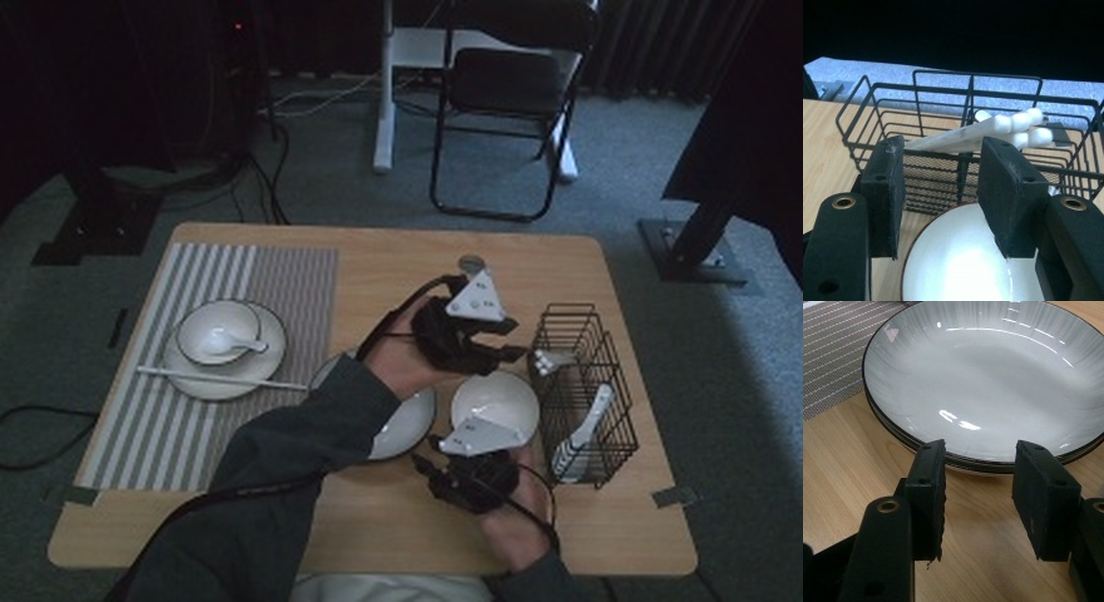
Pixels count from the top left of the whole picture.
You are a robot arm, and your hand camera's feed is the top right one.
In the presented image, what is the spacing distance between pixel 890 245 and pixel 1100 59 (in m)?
1.21

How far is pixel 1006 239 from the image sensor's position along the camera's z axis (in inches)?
3.25

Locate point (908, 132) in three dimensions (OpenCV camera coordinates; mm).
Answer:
(-67, -27, 399)

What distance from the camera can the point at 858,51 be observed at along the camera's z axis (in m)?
1.29

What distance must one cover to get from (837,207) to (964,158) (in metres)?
0.15

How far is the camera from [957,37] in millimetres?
1127

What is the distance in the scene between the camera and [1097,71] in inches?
44.31

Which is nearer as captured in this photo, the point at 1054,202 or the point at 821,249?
the point at 821,249

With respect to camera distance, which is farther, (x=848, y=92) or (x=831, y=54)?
(x=848, y=92)

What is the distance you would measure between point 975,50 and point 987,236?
1.06 meters

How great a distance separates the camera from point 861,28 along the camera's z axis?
1194mm

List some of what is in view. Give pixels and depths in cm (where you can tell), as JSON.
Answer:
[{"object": "white bowl", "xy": [957, 263], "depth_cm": 20.5}, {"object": "black wire basket", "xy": [902, 118]}]

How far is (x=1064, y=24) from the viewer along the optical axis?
1012 millimetres

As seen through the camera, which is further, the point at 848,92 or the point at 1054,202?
the point at 848,92

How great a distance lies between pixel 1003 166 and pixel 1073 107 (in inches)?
56.11

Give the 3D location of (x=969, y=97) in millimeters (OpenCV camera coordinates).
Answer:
(13, -46, 241)

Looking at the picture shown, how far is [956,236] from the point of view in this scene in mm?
203

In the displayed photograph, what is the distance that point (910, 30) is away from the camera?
3.782 feet
